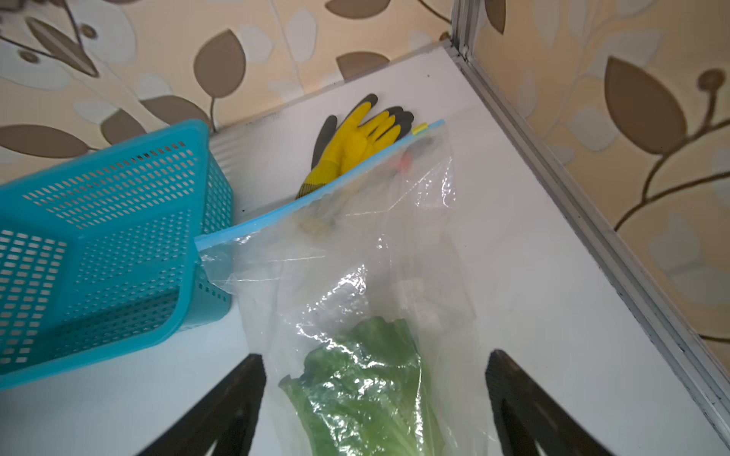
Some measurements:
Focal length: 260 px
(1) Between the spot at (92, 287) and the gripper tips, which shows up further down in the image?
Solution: The gripper tips.
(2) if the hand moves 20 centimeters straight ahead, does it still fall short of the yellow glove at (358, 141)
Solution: Yes.
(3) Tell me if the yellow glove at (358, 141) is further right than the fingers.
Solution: No.
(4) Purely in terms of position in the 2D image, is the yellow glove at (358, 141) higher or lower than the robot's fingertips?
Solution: Higher.
